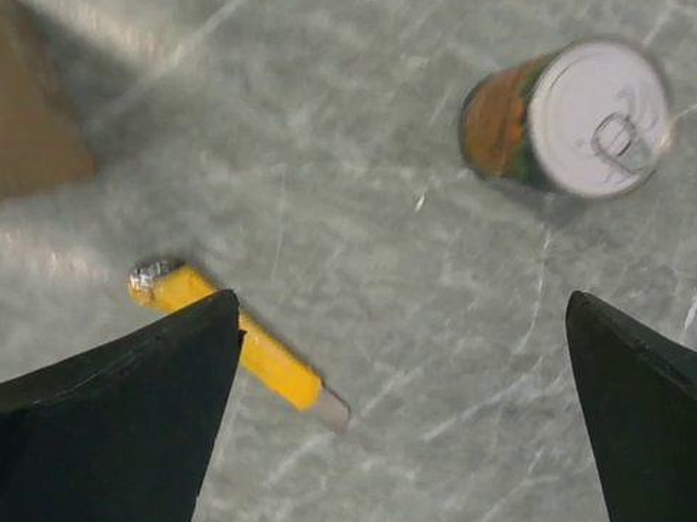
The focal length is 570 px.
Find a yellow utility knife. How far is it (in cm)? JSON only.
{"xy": [169, 284], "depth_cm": 31.3}
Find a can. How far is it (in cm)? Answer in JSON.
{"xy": [576, 121], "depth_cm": 25.6}
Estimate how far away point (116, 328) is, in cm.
31.9
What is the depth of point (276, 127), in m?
0.33
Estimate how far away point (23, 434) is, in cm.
6.9
